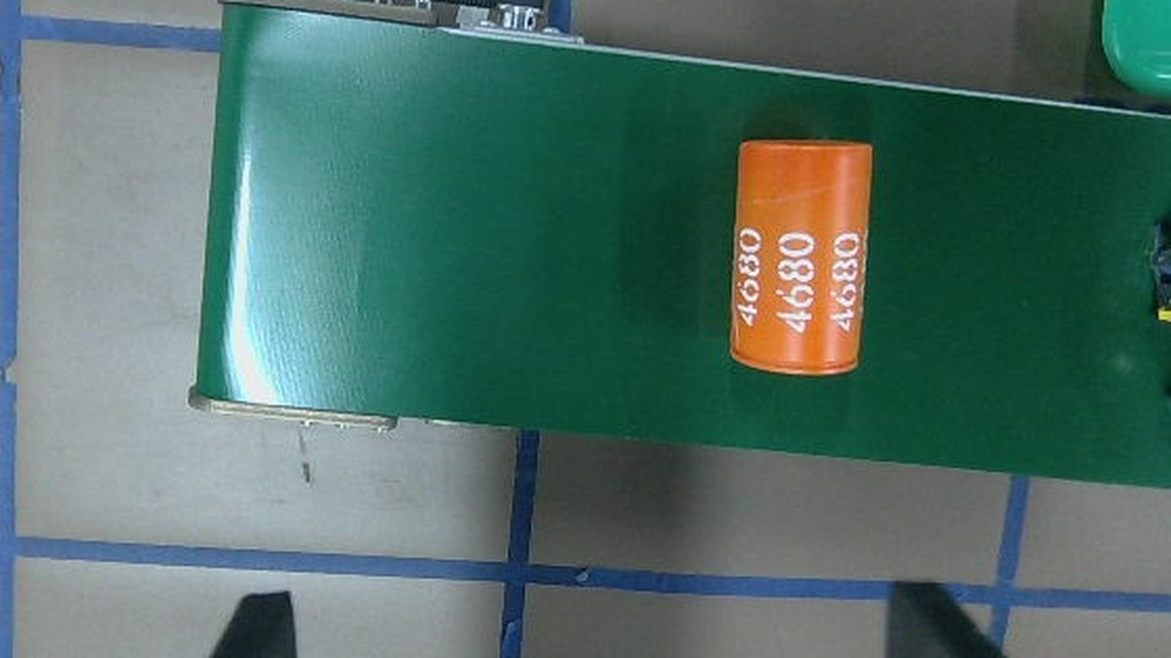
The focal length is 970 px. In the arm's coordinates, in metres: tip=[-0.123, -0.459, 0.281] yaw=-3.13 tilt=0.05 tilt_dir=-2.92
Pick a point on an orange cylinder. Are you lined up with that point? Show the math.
Orange cylinder: pixel (801, 214)
Spot straight below the gripper: (516, 354)
Gap right in the image ≈ 0.094 m
Gap up in the image ≈ 0.054 m
Image right, in the arm's axes = (cos(yaw), sin(yaw)) = (cos(-3.13), sin(-3.13)) = (-1.000, -0.012)
Image up, in the arm's axes = (-sin(yaw), cos(yaw)) = (0.012, -1.000)
Move = gap right × image right + gap up × image up = 0.094 × (-1.000, -0.012) + 0.054 × (0.012, -1.000) = (-0.093, -0.055) m
Goal = tip + move = (-0.123, -0.459) + (-0.093, -0.055) = (-0.216, -0.514) m
Length of the move = √((-0.093)² + (-0.055)²) = 0.108 m
Lined up (within 0.02 m)? 0.108 ≥ 0.02, so no
